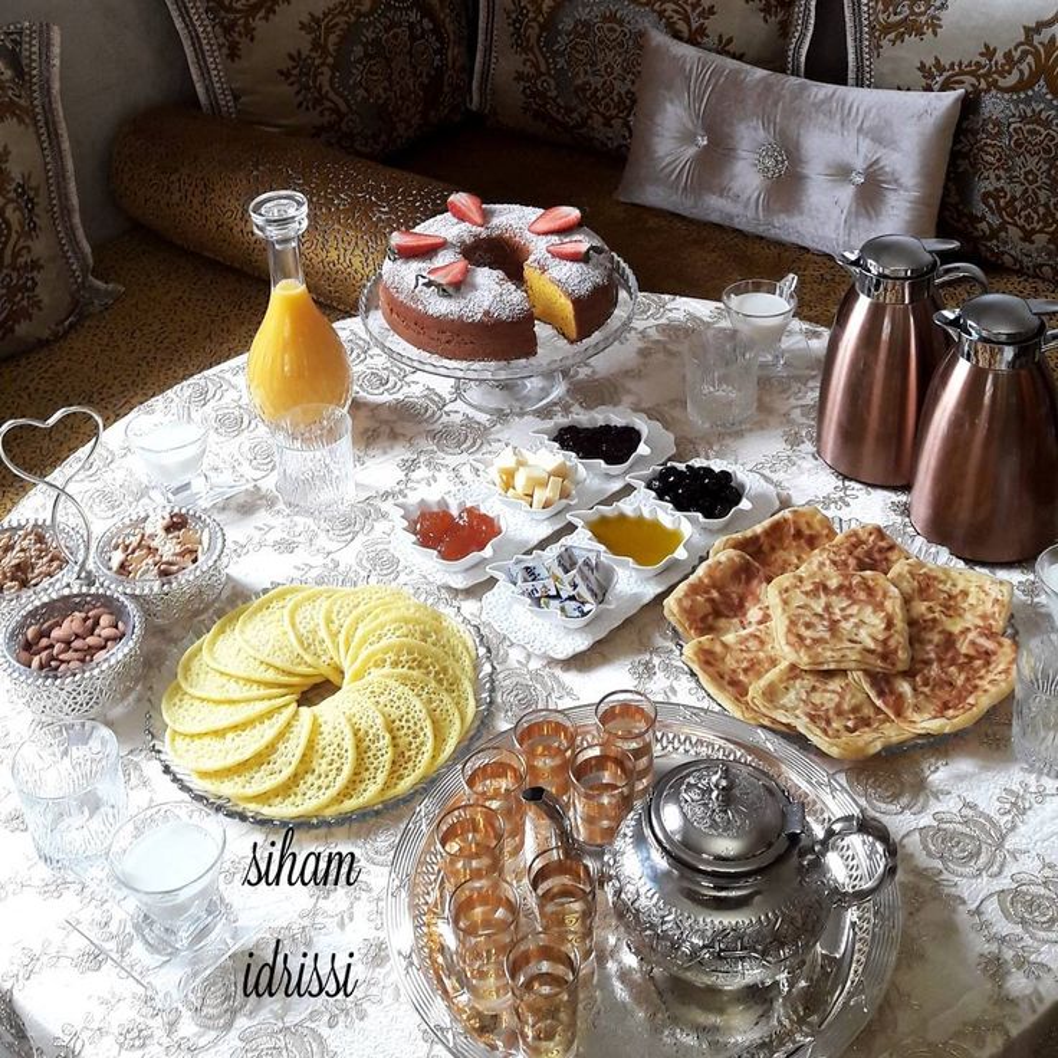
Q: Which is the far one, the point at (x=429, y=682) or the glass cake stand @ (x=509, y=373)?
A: The glass cake stand @ (x=509, y=373) is deeper.
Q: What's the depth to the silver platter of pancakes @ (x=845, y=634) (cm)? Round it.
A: Approximately 189 cm.
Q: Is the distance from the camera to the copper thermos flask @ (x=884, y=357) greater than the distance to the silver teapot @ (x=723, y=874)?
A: Yes
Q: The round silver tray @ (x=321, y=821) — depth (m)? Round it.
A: About 1.80 m.
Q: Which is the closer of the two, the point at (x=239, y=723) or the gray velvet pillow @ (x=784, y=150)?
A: The point at (x=239, y=723) is closer to the camera.
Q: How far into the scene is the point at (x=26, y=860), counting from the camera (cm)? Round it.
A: Roughly 179 cm.
